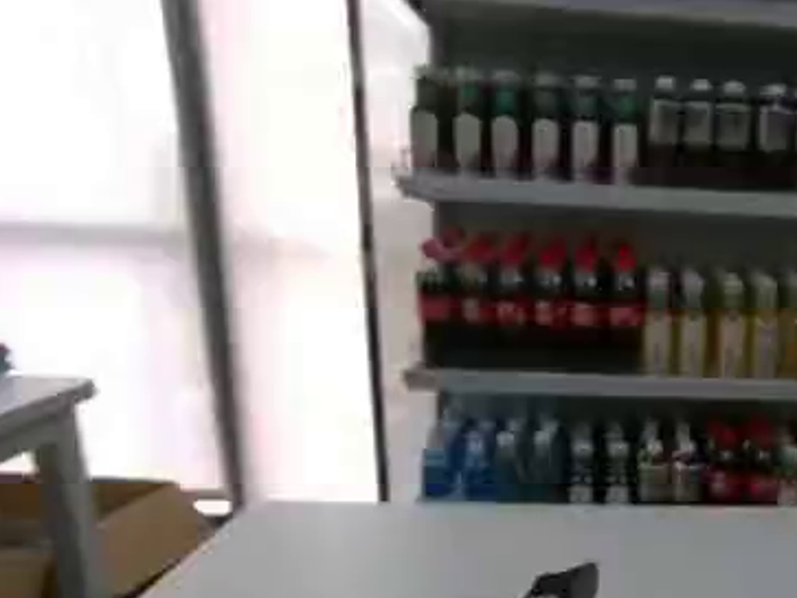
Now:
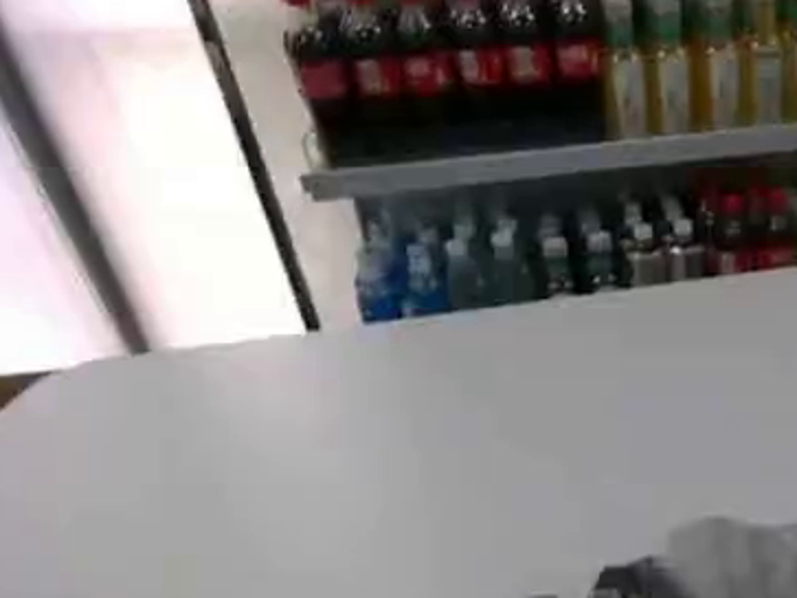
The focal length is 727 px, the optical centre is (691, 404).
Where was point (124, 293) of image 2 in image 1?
[237, 431]
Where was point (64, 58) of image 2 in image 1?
[253, 258]
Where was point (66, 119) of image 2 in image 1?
[242, 299]
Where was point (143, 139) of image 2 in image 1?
[291, 319]
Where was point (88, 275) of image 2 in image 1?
[216, 414]
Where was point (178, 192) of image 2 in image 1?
[304, 360]
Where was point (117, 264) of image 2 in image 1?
[240, 408]
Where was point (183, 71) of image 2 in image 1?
[335, 275]
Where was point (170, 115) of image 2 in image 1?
[316, 304]
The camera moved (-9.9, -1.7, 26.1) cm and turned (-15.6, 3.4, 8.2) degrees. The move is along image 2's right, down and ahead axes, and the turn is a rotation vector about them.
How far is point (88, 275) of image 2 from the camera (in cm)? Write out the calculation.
Match in image 1: (216, 414)
Lens distortion: small
Without the rotation = (216, 414) rotated by (15.6, -3.4, -8.2) degrees = (133, 285)
Parallax in x = 133 - 88 = 45 px
Pixels from centre = 133 - 691 = -558 px
Depth = (focal length × move right - pixels from centre × move ahead) / parallax = (727 × (-9.9) - (-558) × 26.1) / 45 = (-7197.3 - (-14563.8)) / 45 = 7366.5 / 45 = 163.7 cm
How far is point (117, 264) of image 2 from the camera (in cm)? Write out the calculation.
Match in image 1: (240, 408)
Lens distortion: small
Without the rotation = (240, 408) rotated by (15.6, -3.4, -8.2) degrees = (157, 275)
Parallax in x = 157 - 117 = 40 px
Pixels from centre = 157 - 691 = -534 px
Depth = (focal length × move right - pixels from centre × move ahead) / parallax = (727 × (-9.9) - (-534) × 26.1) / 40 = (-7197.3 - (-13937.4)) / 40 = 6740.1 / 40 = 168.5 cm
